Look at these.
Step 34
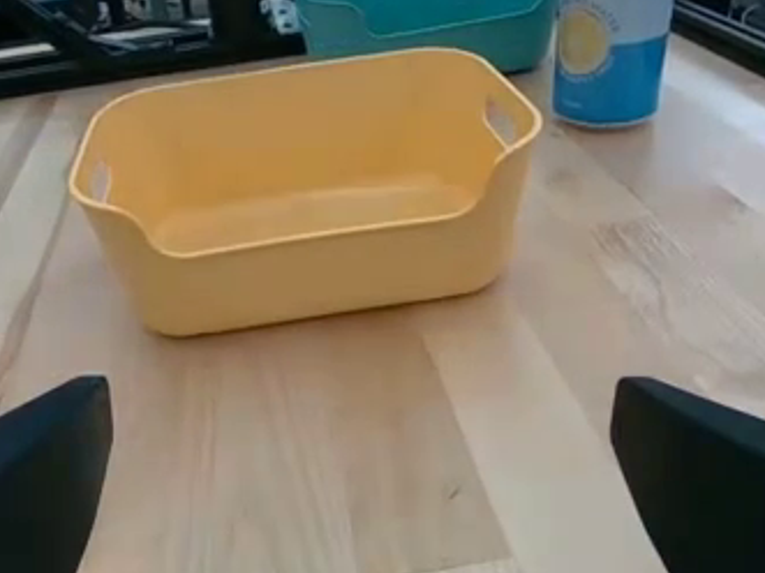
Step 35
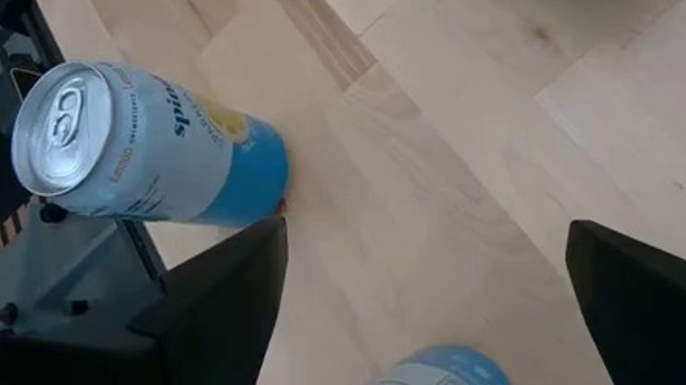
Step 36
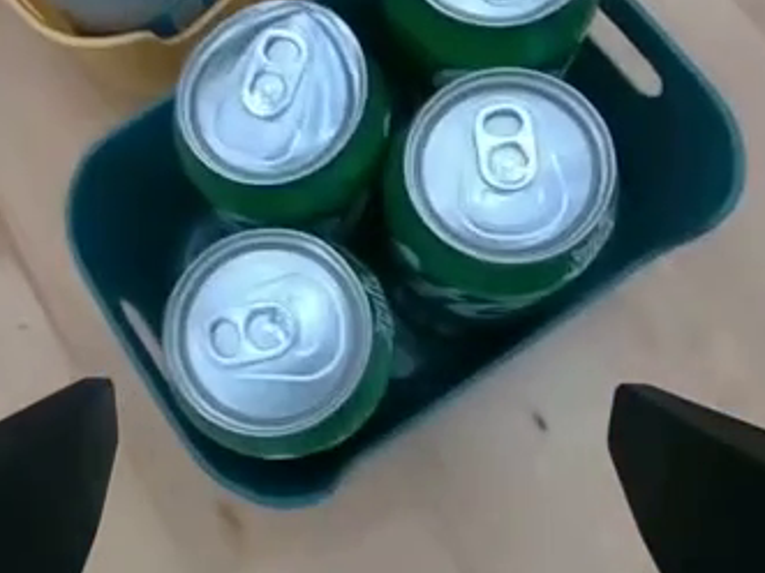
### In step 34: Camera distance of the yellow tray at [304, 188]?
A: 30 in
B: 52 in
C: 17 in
C

